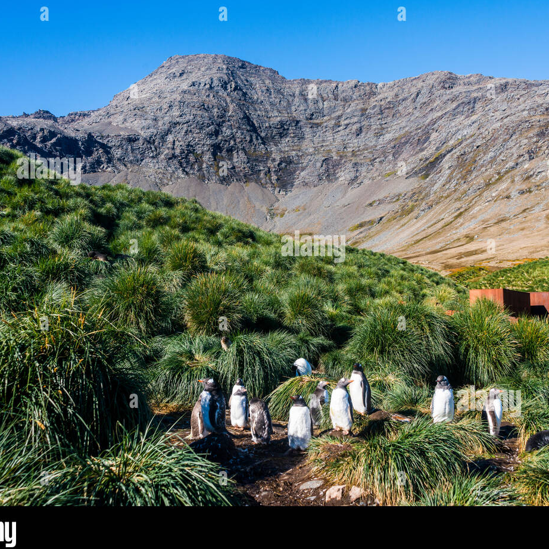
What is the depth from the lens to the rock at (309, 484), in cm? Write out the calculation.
Edge pixels: (298, 487), (323, 482)
Physical size across the line of sight ≈ 28.9 cm
Size in pixels = √((323 - 298)² + (487 - 482)²) = 25 px
Focal length ≈ 390 px
Distance from the camera = focal length · physical size / size in pixels = 390 · 28.9 / 25 = 450.8 cm
